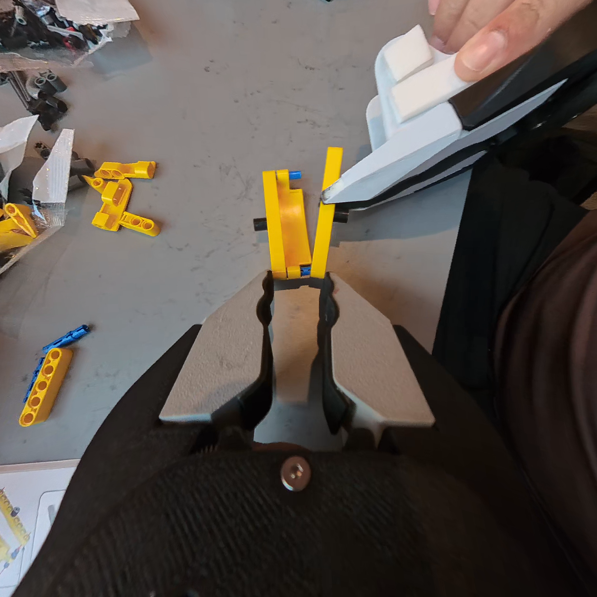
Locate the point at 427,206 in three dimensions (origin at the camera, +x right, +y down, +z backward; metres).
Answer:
(0.086, -0.061, -0.167)

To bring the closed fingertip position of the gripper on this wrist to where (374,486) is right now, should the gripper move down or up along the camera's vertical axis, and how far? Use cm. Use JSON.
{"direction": "down", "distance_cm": 5.1}

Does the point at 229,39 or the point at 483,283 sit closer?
the point at 229,39

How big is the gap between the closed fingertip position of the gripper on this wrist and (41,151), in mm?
188

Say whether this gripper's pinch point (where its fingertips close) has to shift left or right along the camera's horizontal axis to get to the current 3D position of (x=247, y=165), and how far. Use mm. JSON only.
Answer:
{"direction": "left", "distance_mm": 35}

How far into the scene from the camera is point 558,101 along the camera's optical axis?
0.11 meters

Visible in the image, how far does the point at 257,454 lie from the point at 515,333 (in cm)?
28.1

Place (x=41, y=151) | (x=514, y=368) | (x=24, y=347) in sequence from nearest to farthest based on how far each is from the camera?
(x=24, y=347) < (x=41, y=151) < (x=514, y=368)

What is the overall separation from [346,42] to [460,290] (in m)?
0.24

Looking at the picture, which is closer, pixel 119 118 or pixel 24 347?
pixel 24 347

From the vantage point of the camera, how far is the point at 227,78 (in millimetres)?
191

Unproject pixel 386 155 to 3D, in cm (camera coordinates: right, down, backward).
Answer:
(4.0, -6.4, -11.3)

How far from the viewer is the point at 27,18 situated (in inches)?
7.26

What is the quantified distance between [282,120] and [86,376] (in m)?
0.21

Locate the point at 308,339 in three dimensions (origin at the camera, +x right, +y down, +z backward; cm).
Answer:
(0.6, 2.4, -14.6)

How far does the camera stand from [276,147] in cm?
17.7

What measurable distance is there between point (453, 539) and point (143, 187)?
21.5 cm

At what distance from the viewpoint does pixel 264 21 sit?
20.5cm

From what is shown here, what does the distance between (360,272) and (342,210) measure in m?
0.04

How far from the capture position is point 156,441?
0.193 feet

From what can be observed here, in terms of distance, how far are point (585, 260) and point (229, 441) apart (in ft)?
1.02

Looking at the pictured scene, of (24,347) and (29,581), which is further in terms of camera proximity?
(24,347)

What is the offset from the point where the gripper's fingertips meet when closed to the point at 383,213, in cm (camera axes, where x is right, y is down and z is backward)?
(5.7, -4.1, -1.3)

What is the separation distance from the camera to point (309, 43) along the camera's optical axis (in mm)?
200

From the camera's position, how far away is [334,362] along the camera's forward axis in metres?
0.08

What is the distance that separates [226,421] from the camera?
0.212 ft

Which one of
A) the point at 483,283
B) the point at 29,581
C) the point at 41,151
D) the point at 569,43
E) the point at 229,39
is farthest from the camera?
the point at 483,283
